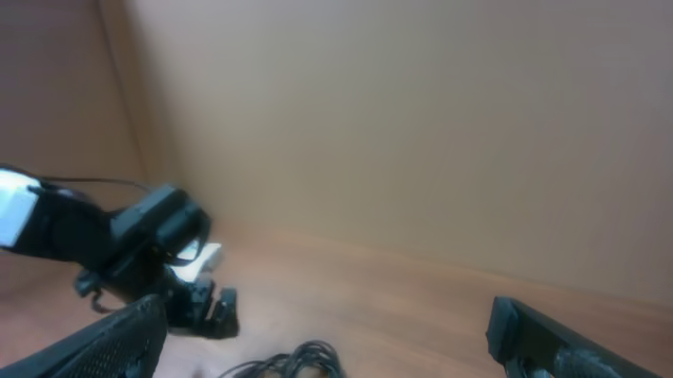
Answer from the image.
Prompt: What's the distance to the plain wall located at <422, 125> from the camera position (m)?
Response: 0.611 meters.

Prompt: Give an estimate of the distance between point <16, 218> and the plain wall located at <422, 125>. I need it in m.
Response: 0.553 meters.

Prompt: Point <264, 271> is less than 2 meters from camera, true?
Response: Yes.

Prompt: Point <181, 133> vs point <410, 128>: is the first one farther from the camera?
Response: Yes.

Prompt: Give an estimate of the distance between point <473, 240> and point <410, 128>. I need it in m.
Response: 0.241 meters.

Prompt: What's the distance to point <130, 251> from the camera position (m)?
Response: 0.342 meters.

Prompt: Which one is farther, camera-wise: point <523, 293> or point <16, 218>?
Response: Point <523, 293>.

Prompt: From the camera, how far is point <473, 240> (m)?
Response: 0.637 meters.

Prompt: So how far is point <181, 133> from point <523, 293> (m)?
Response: 0.959 meters.

